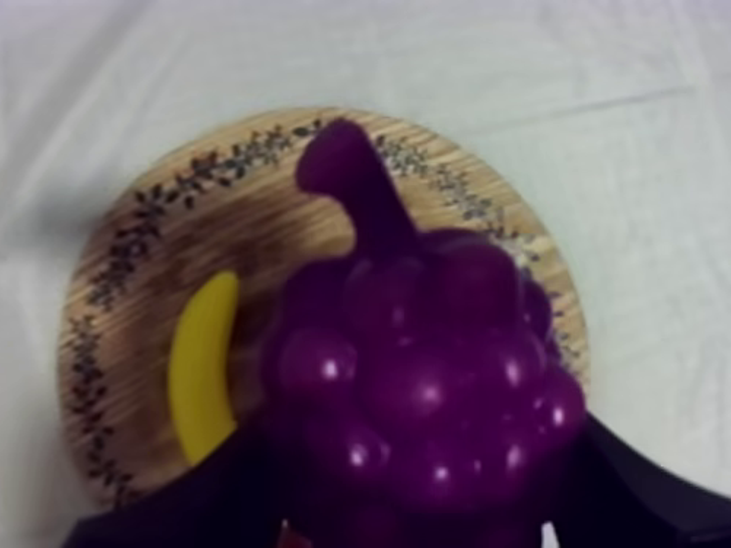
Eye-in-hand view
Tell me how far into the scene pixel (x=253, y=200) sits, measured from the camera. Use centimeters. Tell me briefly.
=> Pixel (x=253, y=200) sits 32.5 centimeters from the camera.
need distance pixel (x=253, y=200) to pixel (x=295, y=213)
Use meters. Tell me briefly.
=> The real-world distance between pixel (x=253, y=200) and pixel (x=295, y=213) is approximately 0.026 meters.
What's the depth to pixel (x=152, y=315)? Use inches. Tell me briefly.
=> The estimated depth of pixel (x=152, y=315) from the camera is 12.6 inches.
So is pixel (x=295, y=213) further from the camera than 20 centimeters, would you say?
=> yes
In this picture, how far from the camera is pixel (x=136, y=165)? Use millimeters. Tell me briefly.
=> Relative to the camera, pixel (x=136, y=165) sits at a depth of 331 millimeters.
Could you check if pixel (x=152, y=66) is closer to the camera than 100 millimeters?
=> no
